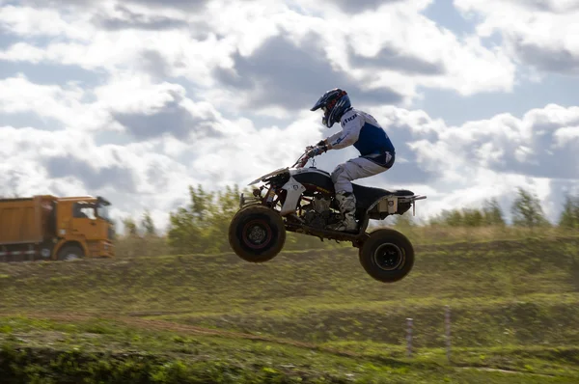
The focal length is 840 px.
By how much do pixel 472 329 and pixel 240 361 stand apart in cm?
1406

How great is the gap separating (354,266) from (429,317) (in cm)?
692

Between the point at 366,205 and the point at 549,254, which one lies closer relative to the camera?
the point at 366,205

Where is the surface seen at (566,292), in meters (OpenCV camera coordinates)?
(10.51, 3.82, 31.73)

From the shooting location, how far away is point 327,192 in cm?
1499

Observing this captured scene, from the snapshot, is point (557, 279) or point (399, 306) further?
point (557, 279)

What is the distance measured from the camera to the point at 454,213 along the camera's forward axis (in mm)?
40781

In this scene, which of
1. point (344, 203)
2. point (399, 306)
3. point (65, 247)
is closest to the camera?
point (344, 203)

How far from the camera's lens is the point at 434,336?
26.4 meters

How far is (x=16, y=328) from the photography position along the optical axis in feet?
51.6

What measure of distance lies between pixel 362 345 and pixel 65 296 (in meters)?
12.6

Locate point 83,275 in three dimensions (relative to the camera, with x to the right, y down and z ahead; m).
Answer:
(-8.29, 3.36, 33.72)

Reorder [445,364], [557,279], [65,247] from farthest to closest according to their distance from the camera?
1. [65,247]
2. [557,279]
3. [445,364]

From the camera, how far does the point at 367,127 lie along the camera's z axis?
15.1 m

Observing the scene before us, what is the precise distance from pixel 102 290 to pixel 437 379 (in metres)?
17.3

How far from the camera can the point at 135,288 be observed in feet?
107

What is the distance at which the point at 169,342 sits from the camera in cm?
1584

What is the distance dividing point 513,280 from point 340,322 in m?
9.44

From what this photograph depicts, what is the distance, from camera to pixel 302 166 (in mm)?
14938

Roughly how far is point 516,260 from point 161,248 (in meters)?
16.8

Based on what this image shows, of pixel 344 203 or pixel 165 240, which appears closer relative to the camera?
pixel 344 203

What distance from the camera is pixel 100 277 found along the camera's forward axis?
3353cm

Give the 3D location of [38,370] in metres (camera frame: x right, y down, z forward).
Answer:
(-3.96, 2.82, 13.20)
